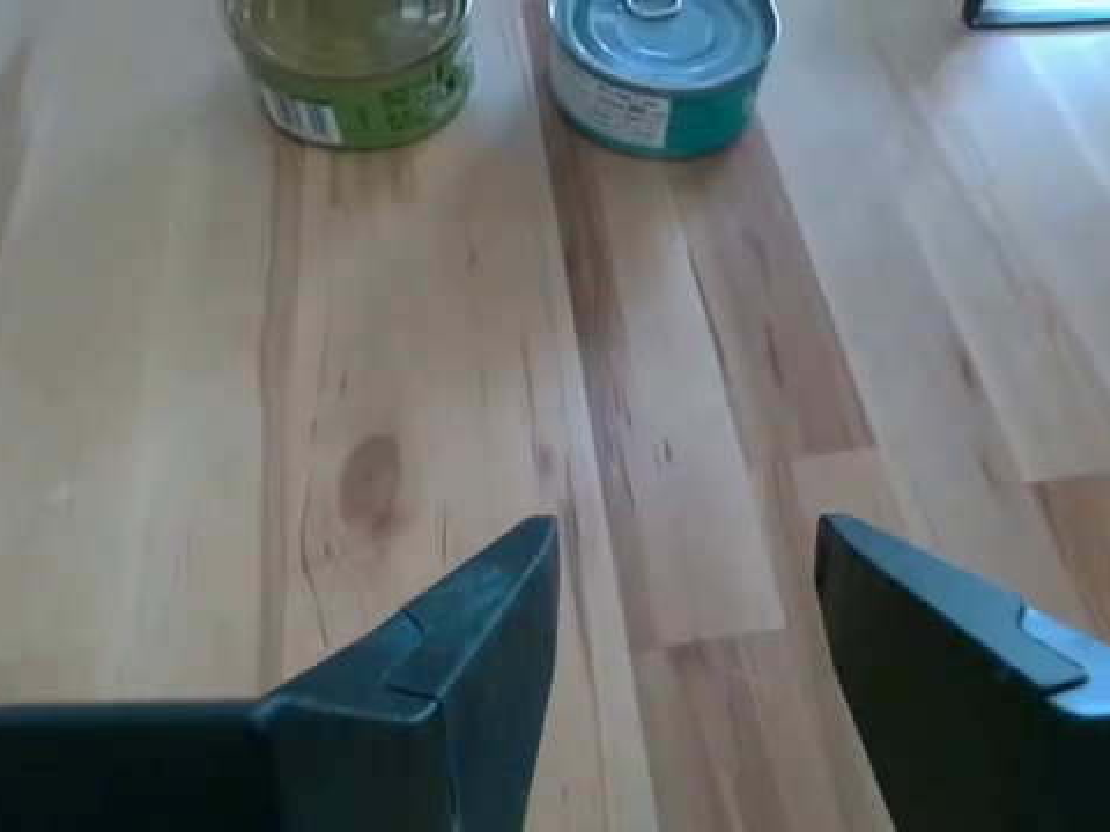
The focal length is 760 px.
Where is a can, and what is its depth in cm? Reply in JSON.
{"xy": [359, 65], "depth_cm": 25.3}
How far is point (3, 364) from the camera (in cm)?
22.2
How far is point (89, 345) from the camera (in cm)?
22.7
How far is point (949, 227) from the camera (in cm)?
28.2
